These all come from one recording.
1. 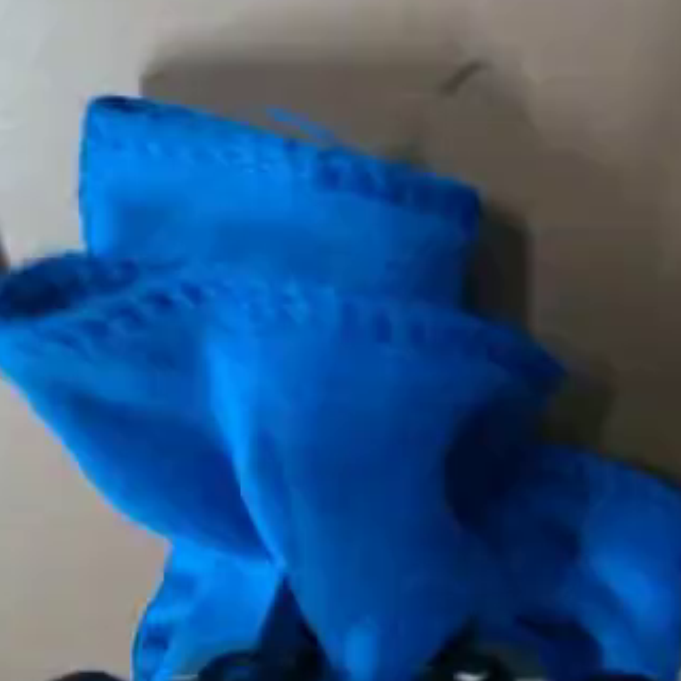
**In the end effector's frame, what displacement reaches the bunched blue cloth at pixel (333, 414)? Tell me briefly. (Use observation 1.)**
You'd move 0.1 in left, 1.8 in up and 1.7 in back.

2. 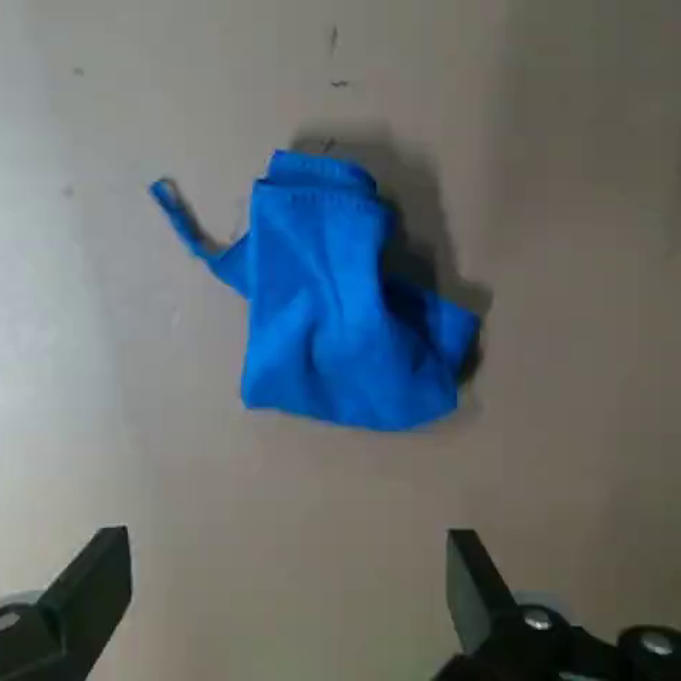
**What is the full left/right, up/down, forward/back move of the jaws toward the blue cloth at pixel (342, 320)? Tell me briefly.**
The move is 0.7 in right, 2.1 in up and 4.8 in forward.

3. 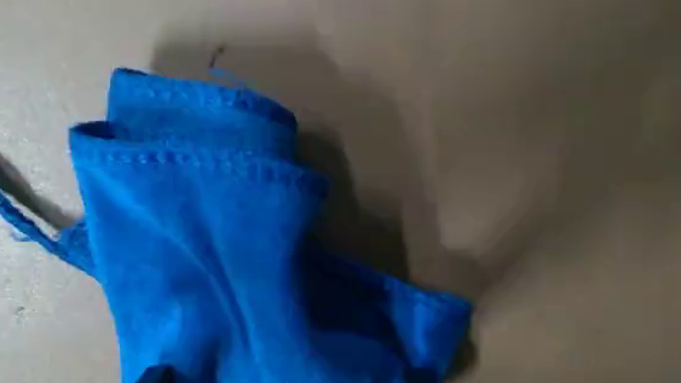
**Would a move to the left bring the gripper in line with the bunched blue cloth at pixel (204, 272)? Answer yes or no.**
yes

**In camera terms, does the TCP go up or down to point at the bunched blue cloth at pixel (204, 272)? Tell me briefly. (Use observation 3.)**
Shift up.

